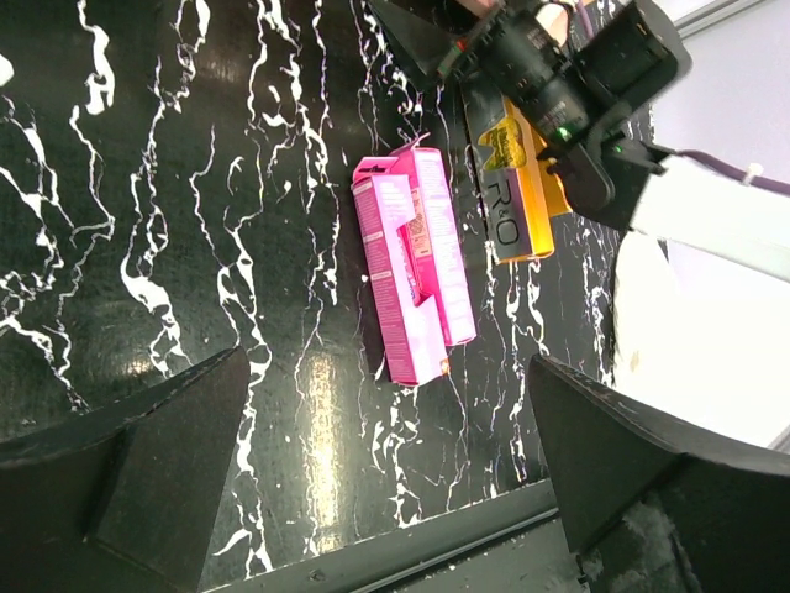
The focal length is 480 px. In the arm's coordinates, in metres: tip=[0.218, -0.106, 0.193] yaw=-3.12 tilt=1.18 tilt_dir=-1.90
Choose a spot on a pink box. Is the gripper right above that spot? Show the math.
Pink box: pixel (410, 321)
Where the gripper would land: (195, 374)
Error right in the image ~ 0.142 m
Error up in the image ~ 0.043 m
Image right, in the arm's axes = (cos(yaw), sin(yaw)) = (cos(-3.12), sin(-3.12)) = (-1.000, -0.022)
Image up, in the arm's axes = (-sin(yaw), cos(yaw)) = (0.022, -1.000)
Move = error right * image right + error up * image up = 0.142 * (-1.000, -0.022) + 0.043 * (0.022, -1.000) = (-0.141, -0.046) m
New position = tip + move = (0.218, -0.106) + (-0.141, -0.046) = (0.077, -0.152) m
Length of the move = sqrt((-0.141)**2 + (-0.046)**2) = 0.148 m
Lined up (within 0.02 m)? 0.148 >= 0.02, so no
